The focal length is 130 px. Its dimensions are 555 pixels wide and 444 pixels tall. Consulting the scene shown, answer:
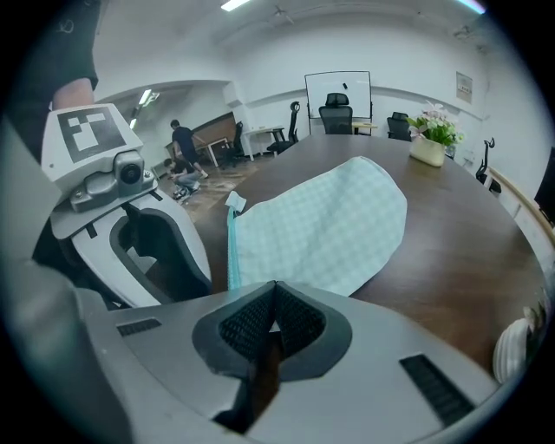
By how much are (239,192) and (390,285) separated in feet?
0.956

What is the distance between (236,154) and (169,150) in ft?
12.065

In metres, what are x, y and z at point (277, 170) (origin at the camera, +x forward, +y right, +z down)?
(0.336, 0.000, -0.131)

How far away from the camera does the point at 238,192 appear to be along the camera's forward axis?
279mm

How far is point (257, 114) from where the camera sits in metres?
2.905

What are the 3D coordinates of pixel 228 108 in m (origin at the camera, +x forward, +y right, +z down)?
(3.007, -1.411, -3.221)

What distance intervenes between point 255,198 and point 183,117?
6258 millimetres

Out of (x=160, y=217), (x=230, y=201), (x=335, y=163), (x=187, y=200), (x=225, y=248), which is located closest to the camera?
(x=160, y=217)

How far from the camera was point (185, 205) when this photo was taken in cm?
226.7

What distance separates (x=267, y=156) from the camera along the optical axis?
3.423 m

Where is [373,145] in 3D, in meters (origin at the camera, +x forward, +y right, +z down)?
(0.430, 0.402, -0.310)

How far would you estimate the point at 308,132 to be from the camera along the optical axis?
2643 millimetres

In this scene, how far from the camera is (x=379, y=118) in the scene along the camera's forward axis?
180.7 centimetres

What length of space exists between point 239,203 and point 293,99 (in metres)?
3.448

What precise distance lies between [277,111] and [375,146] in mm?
3276

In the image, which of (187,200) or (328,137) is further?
(187,200)

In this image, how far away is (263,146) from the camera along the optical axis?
334.1 cm

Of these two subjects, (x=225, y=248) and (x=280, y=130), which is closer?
(x=225, y=248)

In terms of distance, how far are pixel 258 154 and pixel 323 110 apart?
2.387m

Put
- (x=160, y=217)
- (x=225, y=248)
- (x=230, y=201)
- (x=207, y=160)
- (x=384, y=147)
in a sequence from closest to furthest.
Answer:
(x=160, y=217) < (x=225, y=248) < (x=230, y=201) < (x=384, y=147) < (x=207, y=160)

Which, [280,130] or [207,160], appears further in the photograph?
[207,160]

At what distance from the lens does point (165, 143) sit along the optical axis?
404.2 cm

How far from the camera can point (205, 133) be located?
12.614 feet
